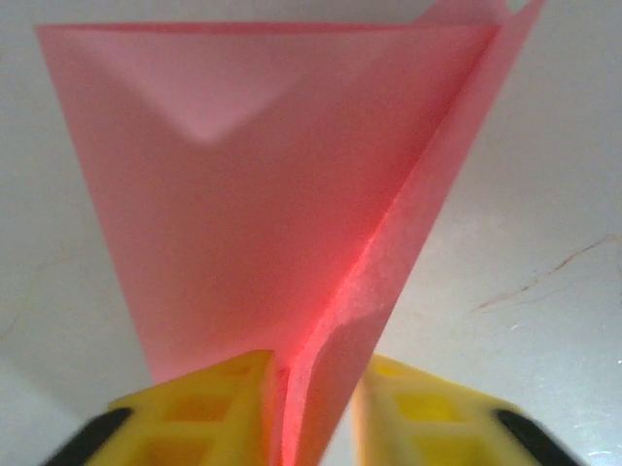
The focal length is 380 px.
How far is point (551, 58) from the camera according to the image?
7.8 centimetres

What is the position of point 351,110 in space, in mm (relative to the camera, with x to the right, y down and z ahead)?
(10, -28, 86)

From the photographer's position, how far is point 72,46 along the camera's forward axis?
0.09 metres

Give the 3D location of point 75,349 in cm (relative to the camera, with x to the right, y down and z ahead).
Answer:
(-8.3, 4.1, 13.4)

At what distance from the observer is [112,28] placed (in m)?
0.08

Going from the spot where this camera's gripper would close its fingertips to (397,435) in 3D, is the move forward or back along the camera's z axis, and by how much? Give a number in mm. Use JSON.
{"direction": "back", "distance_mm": 37}

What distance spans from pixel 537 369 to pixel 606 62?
0.09m

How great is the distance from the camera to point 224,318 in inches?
4.69

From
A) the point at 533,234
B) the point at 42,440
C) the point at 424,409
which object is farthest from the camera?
the point at 42,440

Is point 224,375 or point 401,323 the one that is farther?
point 401,323

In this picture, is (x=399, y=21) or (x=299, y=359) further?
(x=299, y=359)

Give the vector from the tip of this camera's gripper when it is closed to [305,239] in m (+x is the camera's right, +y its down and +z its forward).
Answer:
(-0.002, -0.032, 0.009)

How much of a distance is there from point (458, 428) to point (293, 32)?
0.08m

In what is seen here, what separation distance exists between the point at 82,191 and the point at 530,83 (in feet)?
0.38

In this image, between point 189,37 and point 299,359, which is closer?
point 189,37

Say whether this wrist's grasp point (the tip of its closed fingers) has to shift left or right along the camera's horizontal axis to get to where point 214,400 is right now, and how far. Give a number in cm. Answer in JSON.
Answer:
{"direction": "left", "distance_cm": 1.9}

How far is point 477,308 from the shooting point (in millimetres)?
108

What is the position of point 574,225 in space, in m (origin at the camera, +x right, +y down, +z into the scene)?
(0.066, -0.002, 0.094)

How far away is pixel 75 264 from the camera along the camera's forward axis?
0.12 meters

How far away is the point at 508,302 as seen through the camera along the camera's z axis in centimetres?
10.6

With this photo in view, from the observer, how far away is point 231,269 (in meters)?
0.11

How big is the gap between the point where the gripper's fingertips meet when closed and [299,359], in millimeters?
30

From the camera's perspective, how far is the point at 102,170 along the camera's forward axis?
100 mm

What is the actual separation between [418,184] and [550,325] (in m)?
0.06

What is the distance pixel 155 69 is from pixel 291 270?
61 millimetres

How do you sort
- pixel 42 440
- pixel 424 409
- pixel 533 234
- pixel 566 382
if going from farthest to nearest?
pixel 42 440 > pixel 566 382 > pixel 533 234 > pixel 424 409

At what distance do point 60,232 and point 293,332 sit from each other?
0.07m
